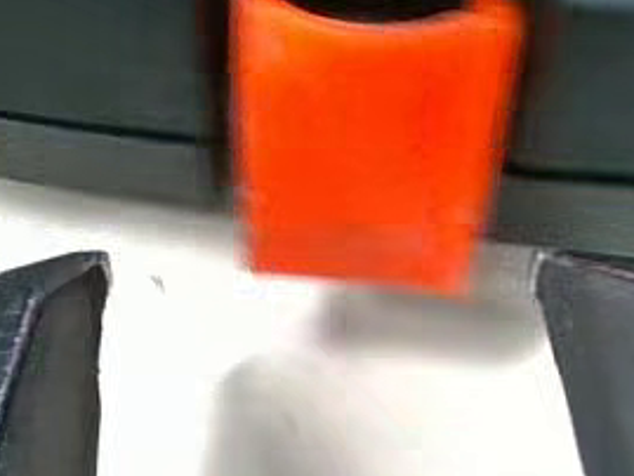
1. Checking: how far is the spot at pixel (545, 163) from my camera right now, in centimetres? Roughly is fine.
I'd estimate 10 centimetres.
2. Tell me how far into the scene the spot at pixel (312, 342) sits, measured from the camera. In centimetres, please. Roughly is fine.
Estimated at 13 centimetres.
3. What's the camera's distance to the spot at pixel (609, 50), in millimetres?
Its depth is about 88 millimetres.
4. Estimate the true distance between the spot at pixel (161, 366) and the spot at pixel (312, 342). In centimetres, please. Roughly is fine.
2 centimetres or so.
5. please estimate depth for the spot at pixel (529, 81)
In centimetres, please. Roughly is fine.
Approximately 9 centimetres.
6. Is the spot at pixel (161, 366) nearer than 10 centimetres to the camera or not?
no
